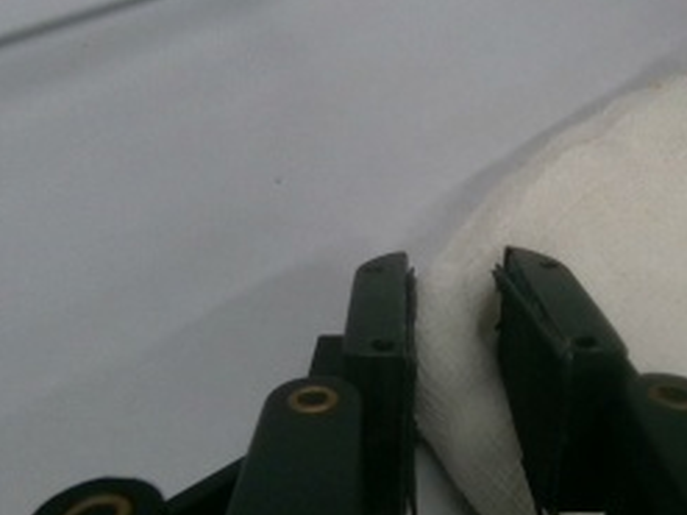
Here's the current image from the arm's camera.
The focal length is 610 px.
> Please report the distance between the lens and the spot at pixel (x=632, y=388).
Approximately 6.2 cm
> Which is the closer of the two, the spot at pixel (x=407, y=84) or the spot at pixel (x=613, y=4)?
The spot at pixel (x=407, y=84)
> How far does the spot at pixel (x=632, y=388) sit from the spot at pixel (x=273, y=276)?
Approximately 7.2 cm
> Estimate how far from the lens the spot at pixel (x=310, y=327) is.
Approximately 11.4 cm
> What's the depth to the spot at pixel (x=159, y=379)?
Approximately 10.7 cm
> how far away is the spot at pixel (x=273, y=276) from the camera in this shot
Approximately 11.8 cm
